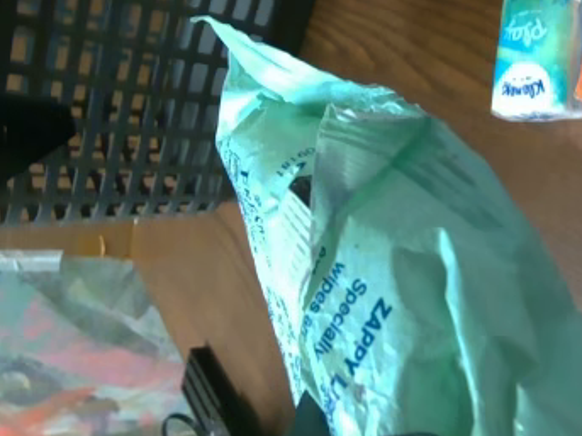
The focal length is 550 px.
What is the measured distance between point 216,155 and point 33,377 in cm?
70.2

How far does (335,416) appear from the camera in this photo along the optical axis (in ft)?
0.226

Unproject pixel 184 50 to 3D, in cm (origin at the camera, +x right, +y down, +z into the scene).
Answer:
(-8.8, -14.3, 48.1)

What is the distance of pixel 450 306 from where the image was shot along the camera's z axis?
0.224 feet

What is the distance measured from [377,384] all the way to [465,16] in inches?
13.84

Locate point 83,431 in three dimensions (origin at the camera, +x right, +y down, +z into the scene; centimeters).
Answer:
(-39.2, 41.2, 113.7)

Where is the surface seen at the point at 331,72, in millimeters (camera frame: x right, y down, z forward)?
(38, -132, 496)

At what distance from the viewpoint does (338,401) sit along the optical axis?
2.73 inches

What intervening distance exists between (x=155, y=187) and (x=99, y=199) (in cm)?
4.9

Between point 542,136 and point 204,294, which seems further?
point 204,294

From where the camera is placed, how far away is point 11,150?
247mm

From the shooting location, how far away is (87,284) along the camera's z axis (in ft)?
3.315

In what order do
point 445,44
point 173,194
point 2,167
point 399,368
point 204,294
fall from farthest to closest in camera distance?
point 204,294 > point 173,194 > point 445,44 > point 2,167 > point 399,368

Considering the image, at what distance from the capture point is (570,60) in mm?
259

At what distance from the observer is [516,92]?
0.286 meters

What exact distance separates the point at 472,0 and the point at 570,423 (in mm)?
350

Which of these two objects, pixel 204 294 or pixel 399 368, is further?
pixel 204 294

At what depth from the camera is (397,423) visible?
63mm

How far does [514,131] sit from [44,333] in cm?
92.3

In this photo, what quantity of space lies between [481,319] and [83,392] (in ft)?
3.782

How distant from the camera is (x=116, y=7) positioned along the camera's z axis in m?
0.439

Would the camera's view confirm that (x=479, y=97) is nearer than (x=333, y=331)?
No

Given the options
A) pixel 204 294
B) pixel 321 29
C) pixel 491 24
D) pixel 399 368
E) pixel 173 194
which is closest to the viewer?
pixel 399 368
